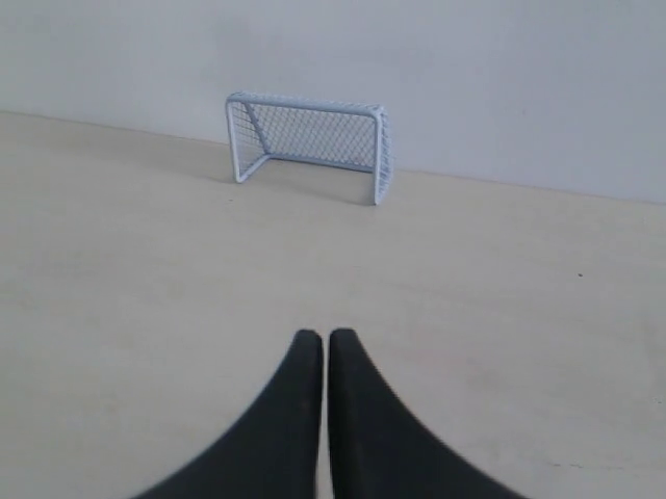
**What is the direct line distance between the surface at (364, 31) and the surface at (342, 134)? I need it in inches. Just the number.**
5.2

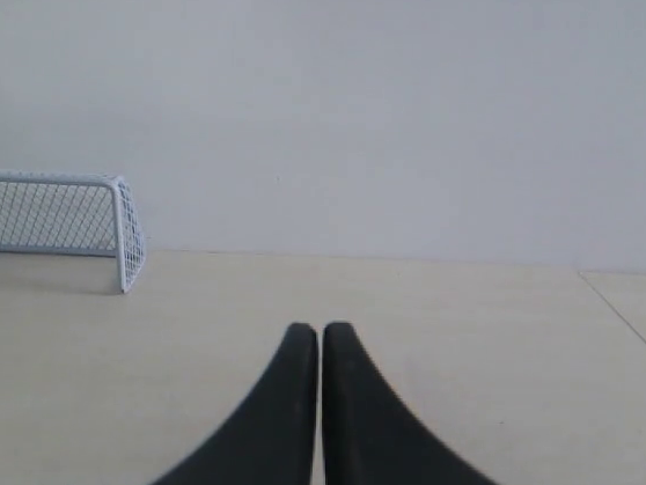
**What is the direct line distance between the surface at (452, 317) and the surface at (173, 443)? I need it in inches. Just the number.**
12.2

